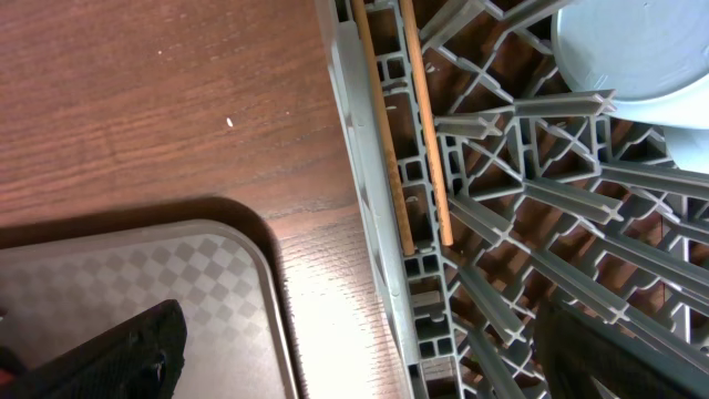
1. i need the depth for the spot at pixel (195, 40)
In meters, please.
0.238 meters
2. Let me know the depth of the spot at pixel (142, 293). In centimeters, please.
27.1 centimeters
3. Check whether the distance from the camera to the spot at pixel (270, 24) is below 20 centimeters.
no
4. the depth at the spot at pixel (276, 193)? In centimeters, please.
26.0 centimeters
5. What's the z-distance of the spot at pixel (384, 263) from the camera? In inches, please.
6.5 inches
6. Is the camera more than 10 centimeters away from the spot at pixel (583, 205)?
yes
